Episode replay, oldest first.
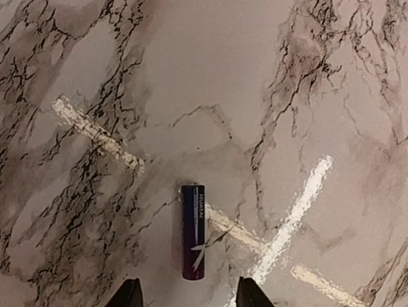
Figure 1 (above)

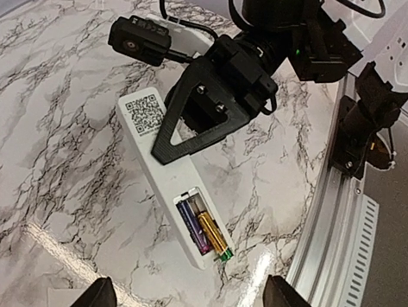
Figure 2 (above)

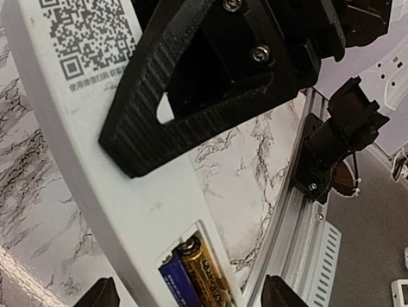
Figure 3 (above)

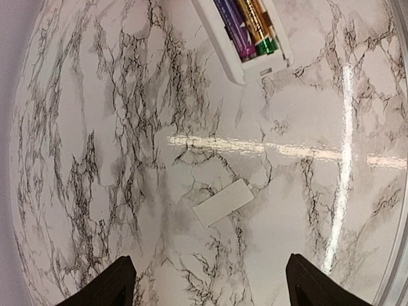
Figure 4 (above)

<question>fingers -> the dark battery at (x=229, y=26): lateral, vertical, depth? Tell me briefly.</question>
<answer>The fingertips need to go 0.9 centimetres to the right, 10.7 centimetres up and 4.1 centimetres forward.</answer>
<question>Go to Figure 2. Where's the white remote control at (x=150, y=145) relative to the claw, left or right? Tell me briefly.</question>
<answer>That's left.</answer>
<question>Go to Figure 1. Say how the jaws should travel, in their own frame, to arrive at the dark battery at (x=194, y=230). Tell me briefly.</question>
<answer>It needs 0.2 centimetres to the right, 0.1 centimetres up and 3.4 centimetres forward.</answer>
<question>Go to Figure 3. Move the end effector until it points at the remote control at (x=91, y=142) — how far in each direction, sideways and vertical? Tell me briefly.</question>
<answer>Approximately 2.5 centimetres to the left and 5.8 centimetres up.</answer>
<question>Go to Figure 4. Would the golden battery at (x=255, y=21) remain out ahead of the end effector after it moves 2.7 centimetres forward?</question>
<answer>yes</answer>
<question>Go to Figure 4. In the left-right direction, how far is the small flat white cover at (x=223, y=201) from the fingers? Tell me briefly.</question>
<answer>Best guess: 1.4 centimetres to the right.</answer>
